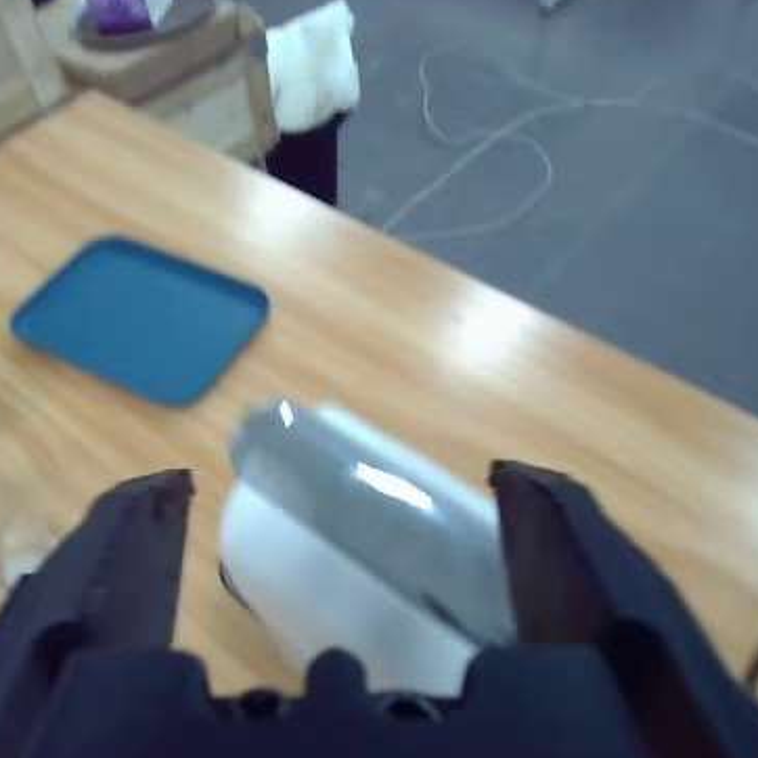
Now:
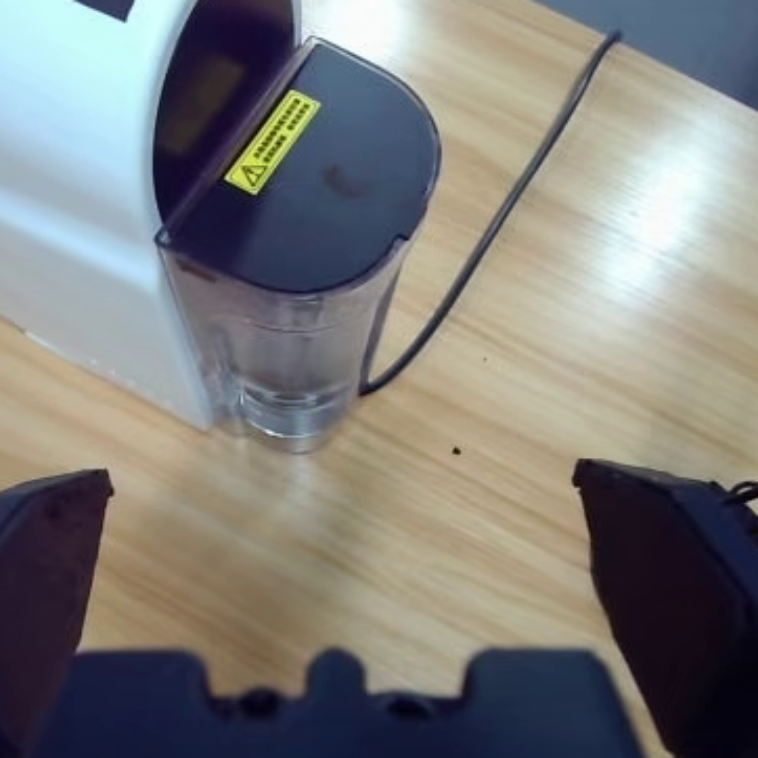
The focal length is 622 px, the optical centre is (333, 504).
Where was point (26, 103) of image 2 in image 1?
hidden
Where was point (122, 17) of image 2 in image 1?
hidden
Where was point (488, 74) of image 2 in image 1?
[746, 505]
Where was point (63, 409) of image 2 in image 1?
out of view
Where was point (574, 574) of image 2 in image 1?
out of view
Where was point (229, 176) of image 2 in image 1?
out of view
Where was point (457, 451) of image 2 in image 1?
out of view
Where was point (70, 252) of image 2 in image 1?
out of view
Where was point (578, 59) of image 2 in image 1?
out of view
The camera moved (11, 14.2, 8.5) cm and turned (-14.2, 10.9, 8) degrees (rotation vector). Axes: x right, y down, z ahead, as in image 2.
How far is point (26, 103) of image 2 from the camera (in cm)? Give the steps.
Match in image 1: hidden, so can't triangulate
Estimated depth ≈ 18.1 cm
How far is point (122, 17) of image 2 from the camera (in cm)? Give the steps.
Match in image 1: hidden, so can't triangulate
Estimated depth ≈ 16.1 cm
